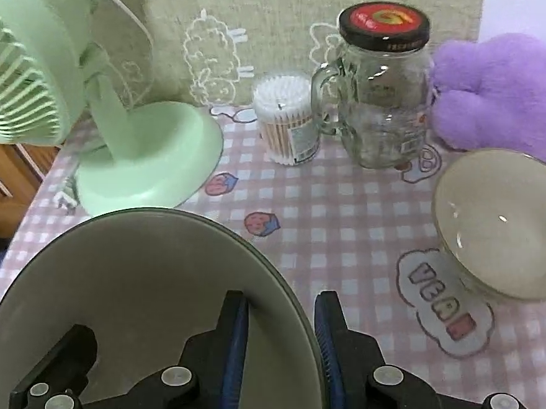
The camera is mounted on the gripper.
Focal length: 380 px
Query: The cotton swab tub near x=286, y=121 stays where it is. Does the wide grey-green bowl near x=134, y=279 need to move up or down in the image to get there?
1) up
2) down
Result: 1)
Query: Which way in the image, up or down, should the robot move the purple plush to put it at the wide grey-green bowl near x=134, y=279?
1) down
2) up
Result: 1)
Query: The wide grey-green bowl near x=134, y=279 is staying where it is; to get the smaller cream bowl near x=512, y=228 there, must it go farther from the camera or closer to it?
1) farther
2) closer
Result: 2)
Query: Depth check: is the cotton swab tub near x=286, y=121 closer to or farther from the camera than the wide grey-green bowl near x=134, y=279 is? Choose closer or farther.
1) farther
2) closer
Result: 1)
